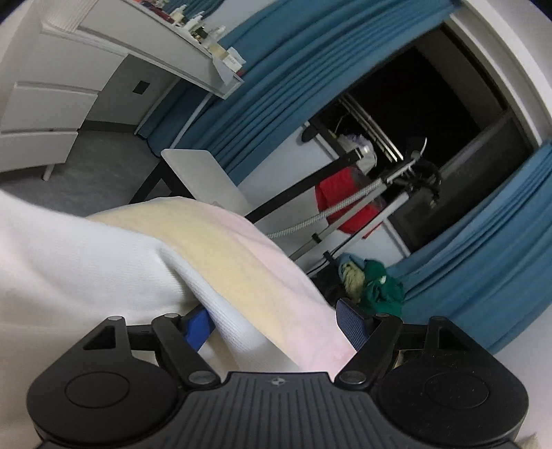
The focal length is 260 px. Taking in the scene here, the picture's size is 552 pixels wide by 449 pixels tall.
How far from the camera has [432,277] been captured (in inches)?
60.19

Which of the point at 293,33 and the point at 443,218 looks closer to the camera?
the point at 293,33

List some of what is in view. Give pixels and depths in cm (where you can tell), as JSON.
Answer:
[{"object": "sheet", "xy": [248, 263], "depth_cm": 30.4}, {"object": "white garment", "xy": [86, 263]}, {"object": "red garment", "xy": [344, 194]}, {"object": "white folding table", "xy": [203, 176], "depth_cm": 99.8}, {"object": "white dresser", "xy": [44, 117]}]

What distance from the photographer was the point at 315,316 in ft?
1.105

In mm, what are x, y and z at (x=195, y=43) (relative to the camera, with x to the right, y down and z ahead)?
(-348, -820, 788)

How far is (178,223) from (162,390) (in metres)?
0.256

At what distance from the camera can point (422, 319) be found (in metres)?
1.645

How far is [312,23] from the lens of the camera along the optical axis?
1.233 meters

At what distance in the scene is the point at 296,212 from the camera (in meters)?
1.516

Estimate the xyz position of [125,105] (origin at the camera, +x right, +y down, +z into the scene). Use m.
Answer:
(-0.997, -0.877, 1.266)

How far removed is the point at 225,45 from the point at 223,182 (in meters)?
1.071

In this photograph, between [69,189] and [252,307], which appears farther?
[69,189]

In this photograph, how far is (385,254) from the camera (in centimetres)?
163.5

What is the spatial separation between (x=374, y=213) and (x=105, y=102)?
1.661 meters

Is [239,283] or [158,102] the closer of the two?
[239,283]

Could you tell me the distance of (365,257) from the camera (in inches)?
64.94

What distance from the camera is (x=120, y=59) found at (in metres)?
0.579

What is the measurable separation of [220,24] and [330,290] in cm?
171.4
